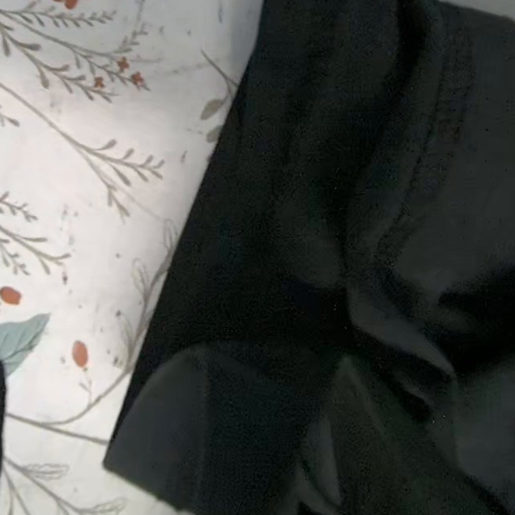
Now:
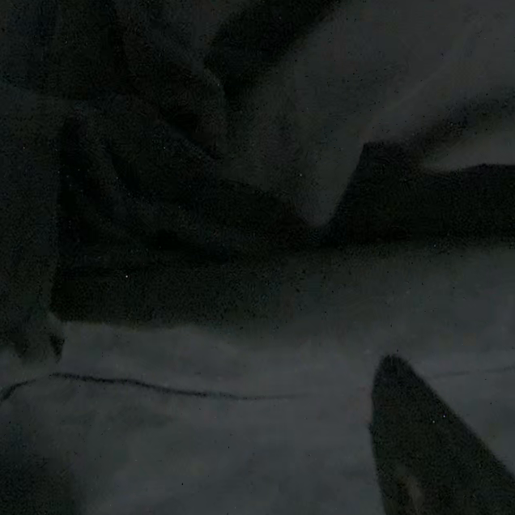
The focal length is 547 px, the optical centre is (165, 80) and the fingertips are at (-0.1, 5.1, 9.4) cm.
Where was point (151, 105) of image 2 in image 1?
[379, 379]
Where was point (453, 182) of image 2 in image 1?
out of view
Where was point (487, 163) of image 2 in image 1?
out of view
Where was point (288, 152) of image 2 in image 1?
out of view
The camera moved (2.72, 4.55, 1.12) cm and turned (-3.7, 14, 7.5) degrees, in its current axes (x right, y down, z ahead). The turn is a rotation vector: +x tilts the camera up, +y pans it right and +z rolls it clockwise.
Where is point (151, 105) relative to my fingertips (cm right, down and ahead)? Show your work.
Same point in image 1: (379, 379)
Lens distortion: small, but non-square pixels can throw off triangulation
Depth ≈ 14.2 cm
Right of the camera = (x - centre x) · depth / focal length = (151 - 165) · 14.2 / 547 = -0.4 cm
Down from the camera = (y - centre y) · depth / focal length = (105 - 80) · 14.2 / 547 = 0.6 cm
Offset = (right, down, depth) - fingertips = (-0.4, 0.6, 14.2) - (-0.1, 5.1, 9.4) = (-0.3, -4.5, 4.8) cm
Between the fingers? no
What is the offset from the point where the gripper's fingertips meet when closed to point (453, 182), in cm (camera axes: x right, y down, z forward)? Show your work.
Same point in image 1: out of view, so can't triangulate
Depth ≈ 15.4 cm
Right of the camera ≈ 8.1 cm
Down from the camera ≈ 2.7 cm
Offset = (right, down, depth) - fingertips = (8.1, 2.7, 15.4) - (-0.1, 5.1, 9.4) = (8.2, -2.4, 6.0) cm
Between the fingers? no
